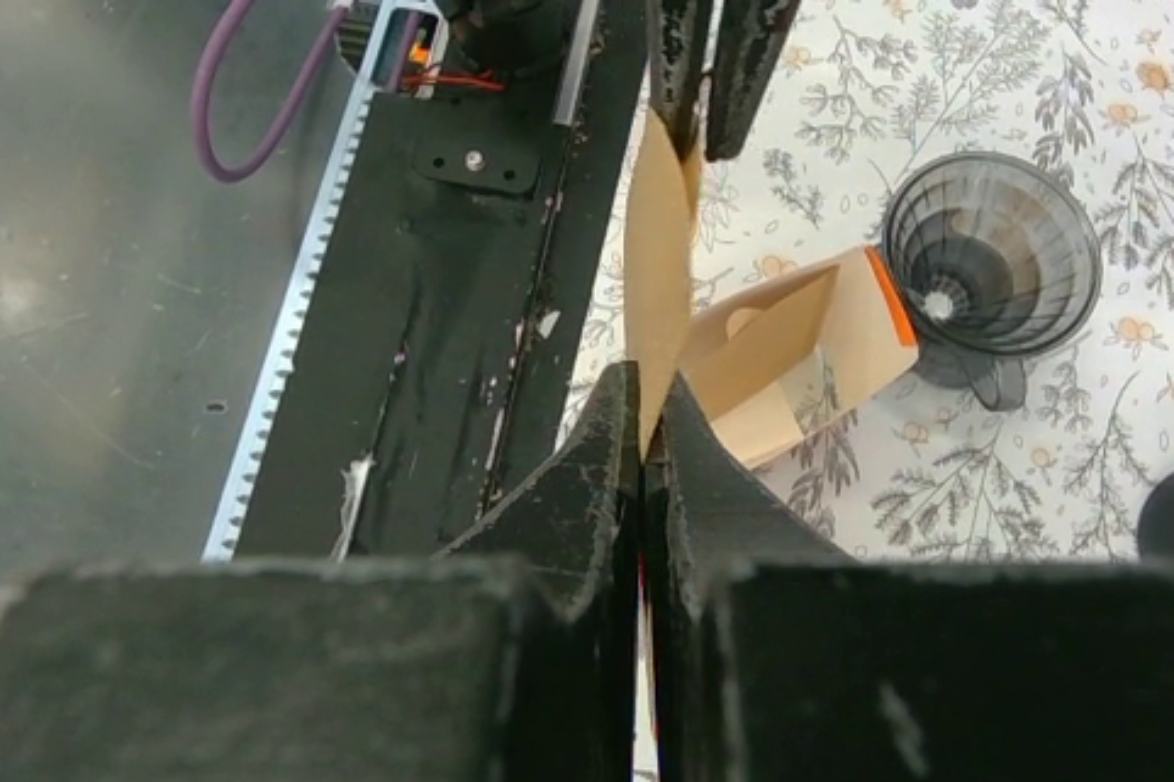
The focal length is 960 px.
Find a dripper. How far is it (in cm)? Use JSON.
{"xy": [994, 257], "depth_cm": 50.2}
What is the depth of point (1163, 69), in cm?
59.1
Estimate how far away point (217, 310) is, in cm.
50.3
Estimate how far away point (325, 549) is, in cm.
46.4
